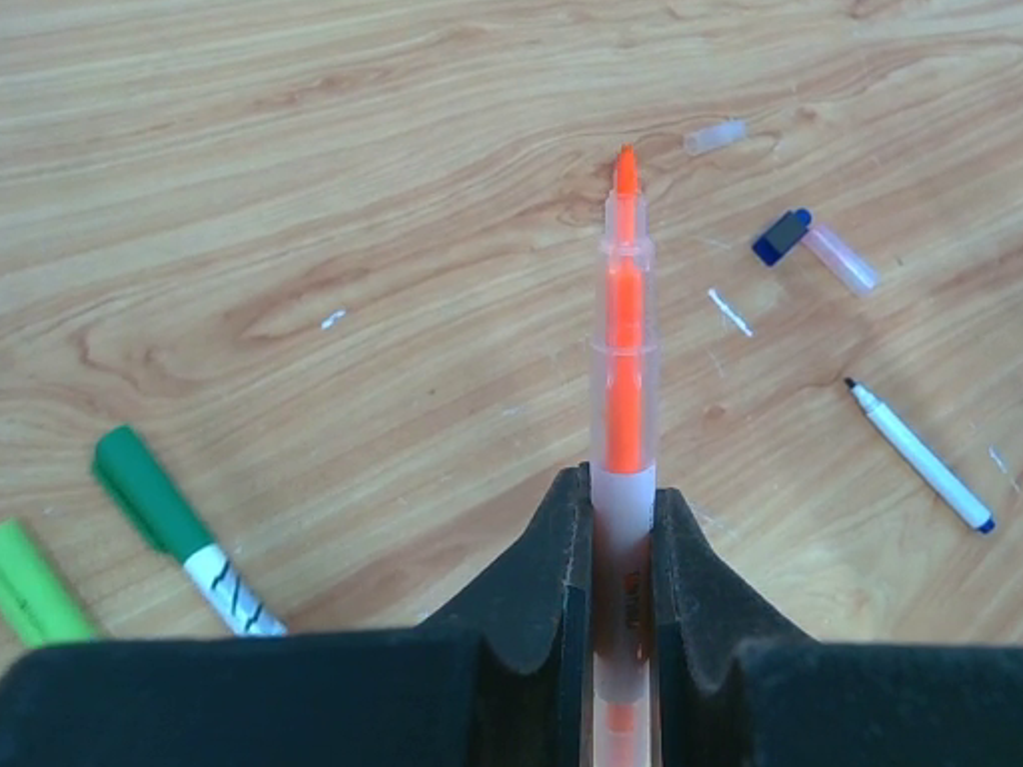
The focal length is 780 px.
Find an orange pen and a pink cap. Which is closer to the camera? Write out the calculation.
Orange pen: pixel (624, 348), depth: about 10.4 cm
Pink cap: pixel (824, 242), depth: about 35.1 cm
Compare the depths: 10.4 < 35.1
Closer: orange pen
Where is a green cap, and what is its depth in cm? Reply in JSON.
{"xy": [20, 582], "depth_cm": 19.4}
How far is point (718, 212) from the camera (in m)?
0.345
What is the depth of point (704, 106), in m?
0.368
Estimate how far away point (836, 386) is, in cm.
33.3
